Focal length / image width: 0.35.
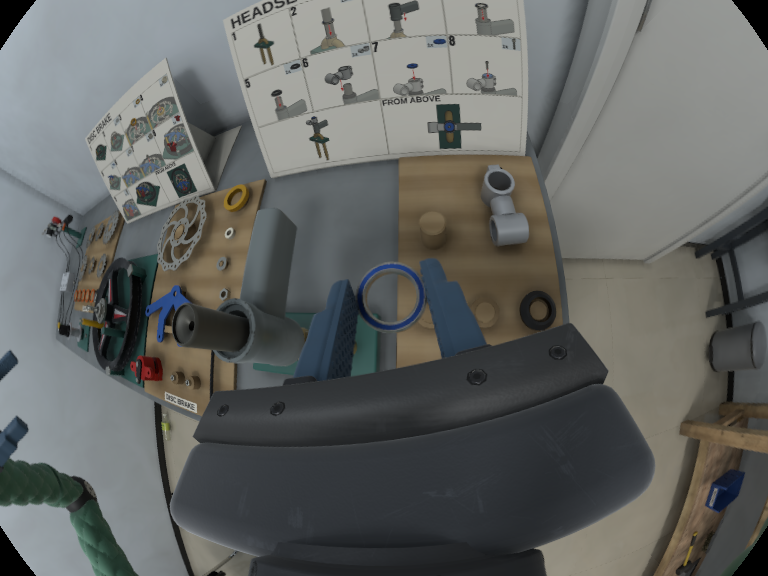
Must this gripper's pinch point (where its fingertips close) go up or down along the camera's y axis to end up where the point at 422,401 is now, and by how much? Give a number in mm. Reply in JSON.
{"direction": "down", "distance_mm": 26}

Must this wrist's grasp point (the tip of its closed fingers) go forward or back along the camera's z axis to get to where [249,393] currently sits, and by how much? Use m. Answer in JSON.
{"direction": "back", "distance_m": 0.083}

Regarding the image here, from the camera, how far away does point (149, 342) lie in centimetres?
39.3

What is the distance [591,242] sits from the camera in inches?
33.20

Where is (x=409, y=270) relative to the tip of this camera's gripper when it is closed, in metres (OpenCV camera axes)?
(0.012, -0.008, 0.000)

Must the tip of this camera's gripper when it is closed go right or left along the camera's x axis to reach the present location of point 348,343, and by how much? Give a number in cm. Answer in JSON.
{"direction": "left", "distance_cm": 1.8}

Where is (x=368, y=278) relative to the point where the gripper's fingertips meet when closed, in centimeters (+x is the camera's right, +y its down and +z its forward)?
(-1.1, -0.4, 0.4)

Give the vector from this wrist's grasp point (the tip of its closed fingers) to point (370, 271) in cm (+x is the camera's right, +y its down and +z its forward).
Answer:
(-1.0, -0.8, 0.5)

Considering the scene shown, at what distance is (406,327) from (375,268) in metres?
0.039

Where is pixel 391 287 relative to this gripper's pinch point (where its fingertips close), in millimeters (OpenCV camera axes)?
(7, 1, 185)

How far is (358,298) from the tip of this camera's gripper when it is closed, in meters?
0.019

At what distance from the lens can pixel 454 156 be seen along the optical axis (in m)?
0.359

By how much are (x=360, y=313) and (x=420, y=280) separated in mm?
38

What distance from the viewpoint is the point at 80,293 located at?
0.520 meters

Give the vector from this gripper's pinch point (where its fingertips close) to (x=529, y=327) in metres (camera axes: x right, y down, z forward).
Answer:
(0.162, 0.046, 0.123)

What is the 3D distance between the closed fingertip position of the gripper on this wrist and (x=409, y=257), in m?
0.187

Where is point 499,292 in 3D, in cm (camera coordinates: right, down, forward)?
(13.6, 0.5, 30.2)

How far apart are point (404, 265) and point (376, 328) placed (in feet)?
0.128

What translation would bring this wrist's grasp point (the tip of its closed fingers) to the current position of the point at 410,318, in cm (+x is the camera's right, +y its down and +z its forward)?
(1.2, 1.8, -0.6)

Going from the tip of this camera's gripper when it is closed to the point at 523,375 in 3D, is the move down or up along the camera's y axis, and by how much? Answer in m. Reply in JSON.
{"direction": "down", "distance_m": 0.021}
